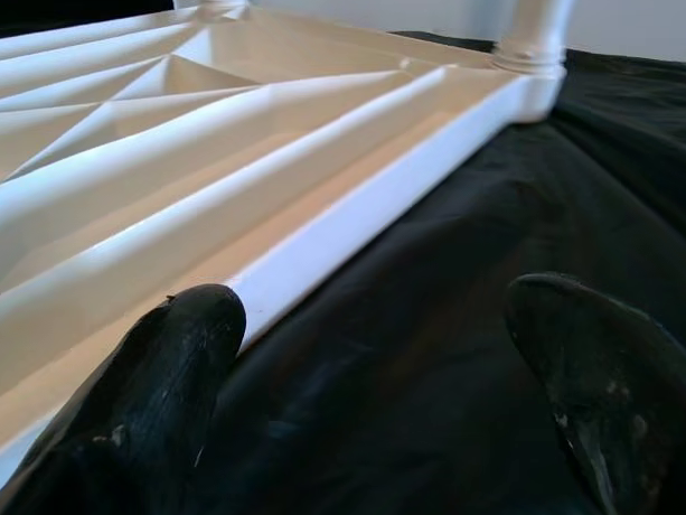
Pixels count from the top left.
Which is the far one, pixel (x=505, y=156) or pixel (x=291, y=334)?
Answer: pixel (x=505, y=156)
Relative to the camera, is pixel (x=500, y=160) farther off than pixel (x=508, y=200)? (Y/N)
Answer: Y
please estimate depth for pixel (x=527, y=56)
Answer: about 322 millimeters
Less than 500 millimeters between the lens and pixel (x=526, y=166)? (Y/N)
Answer: Y
Please tell me the depth of pixel (x=379, y=357) as seen from the camera.
Answer: about 165 millimeters
